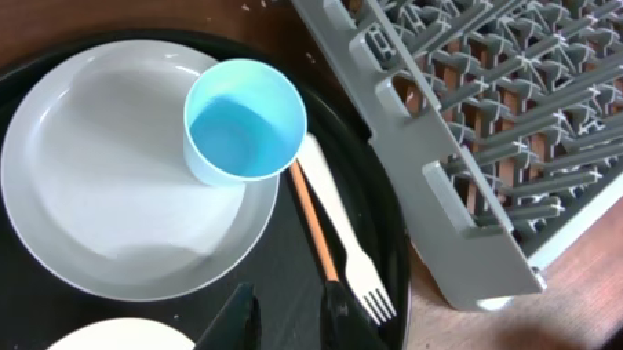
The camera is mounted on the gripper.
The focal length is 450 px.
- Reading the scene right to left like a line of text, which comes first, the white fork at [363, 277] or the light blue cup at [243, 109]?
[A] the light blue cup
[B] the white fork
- [B]
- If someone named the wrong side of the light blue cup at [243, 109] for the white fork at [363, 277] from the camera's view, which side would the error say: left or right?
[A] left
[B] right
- [A]
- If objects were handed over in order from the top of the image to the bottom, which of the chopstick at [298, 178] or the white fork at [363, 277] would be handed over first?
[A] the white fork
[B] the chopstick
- [B]
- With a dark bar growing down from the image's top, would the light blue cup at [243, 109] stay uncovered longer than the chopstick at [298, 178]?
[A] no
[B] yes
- [A]
